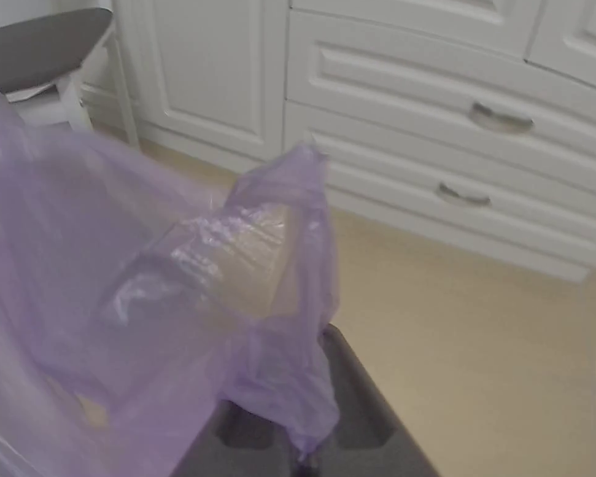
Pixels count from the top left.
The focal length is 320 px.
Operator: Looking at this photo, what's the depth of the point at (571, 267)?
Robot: approx. 62.4 cm
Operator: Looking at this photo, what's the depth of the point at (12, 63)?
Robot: approx. 29.6 cm
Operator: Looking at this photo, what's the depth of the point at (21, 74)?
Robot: approx. 28.4 cm
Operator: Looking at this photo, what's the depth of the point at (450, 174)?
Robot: approx. 57.5 cm
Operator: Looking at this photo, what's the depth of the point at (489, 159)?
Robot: approx. 51.8 cm
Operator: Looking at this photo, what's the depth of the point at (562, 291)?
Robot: approx. 64.6 cm
